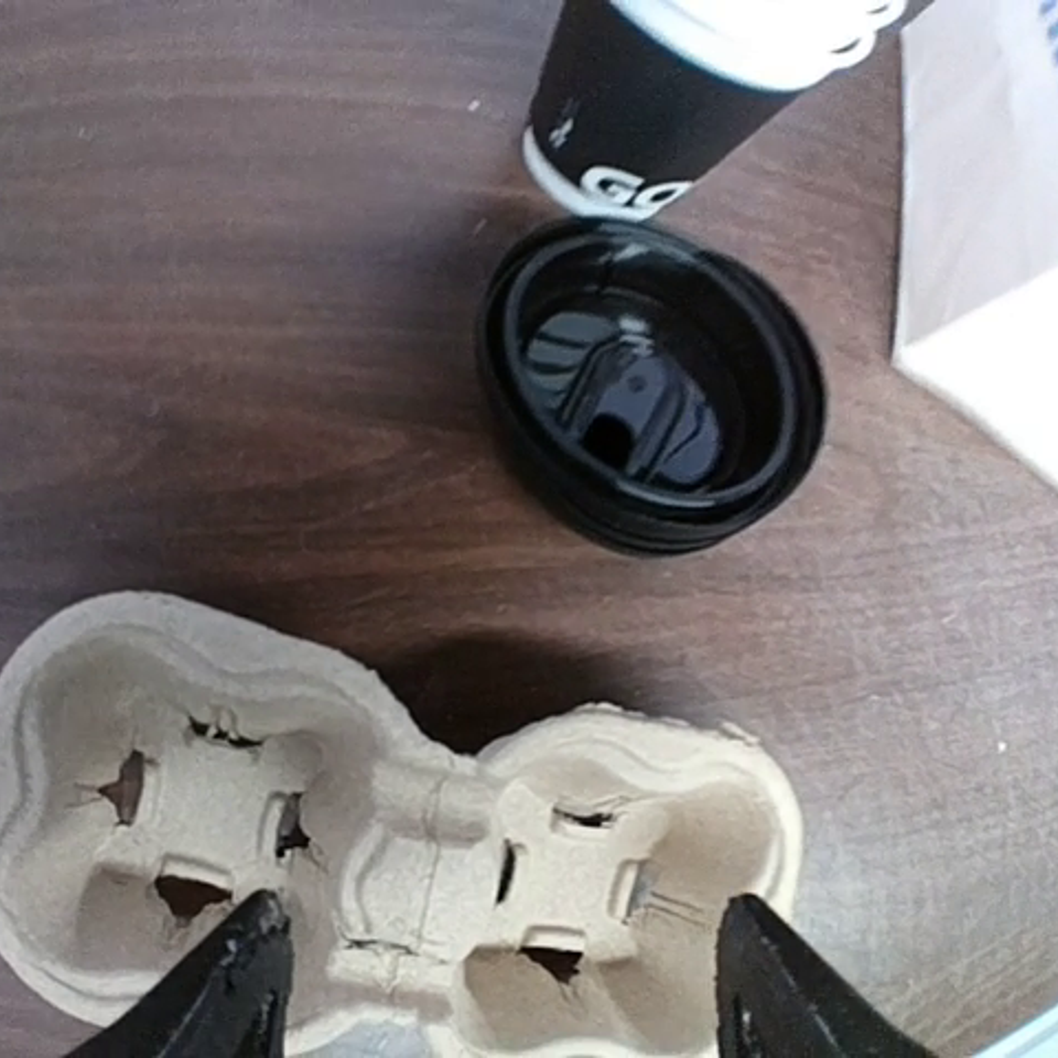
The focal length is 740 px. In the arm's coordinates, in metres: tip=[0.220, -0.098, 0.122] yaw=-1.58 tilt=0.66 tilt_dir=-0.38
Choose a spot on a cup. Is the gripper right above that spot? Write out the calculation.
Cup: at (657, 87)
Going straight down, the gripper lands at: (419, 839)
Error right in the picture ~ 0.054 m
Error up in the picture ~ 0.194 m
Picture right, in the arm's axes = (cos(yaw), sin(yaw)) = (cos(-1.58), sin(-1.58)) = (-0.009, -1.000)
Picture up, in the arm's axes = (-sin(yaw), cos(yaw)) = (1.000, -0.009)
Move = error right * picture right + error up * picture up = 0.054 * (-0.009, -1.000) + 0.194 * (1.000, -0.009) = (0.194, -0.056) m
Target = tip + move = (0.220, -0.098) + (0.194, -0.056) = (0.414, -0.154) m
Distance to move = sqrt(0.194**2 + (-0.056)**2) = 0.202 m
Lined up (within 0.02 m)? 0.202 >= 0.02, so no
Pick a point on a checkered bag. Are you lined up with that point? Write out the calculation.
Checkered bag: at (1043, 104)
Going straight down, the gripper lands at: (419, 839)
Error right in the picture ~ 0.229 m
Error up in the picture ~ 0.251 m
Picture right, in the arm's axes = (cos(yaw), sin(yaw)) = (cos(-1.58), sin(-1.58)) = (-0.009, -1.000)
Picture up, in the arm's axes = (-sin(yaw), cos(yaw)) = (1.000, -0.009)
Move = error right * picture right + error up * picture up = 0.229 * (-0.009, -1.000) + 0.251 * (1.000, -0.009) = (0.249, -0.231) m
Target = tip + move = (0.220, -0.098) + (0.249, -0.231) = (0.469, -0.329) m
Distance to move = sqrt(0.249**2 + (-0.231)**2) = 0.340 m
Lined up (within 0.02 m)? 0.340 >= 0.02, so no
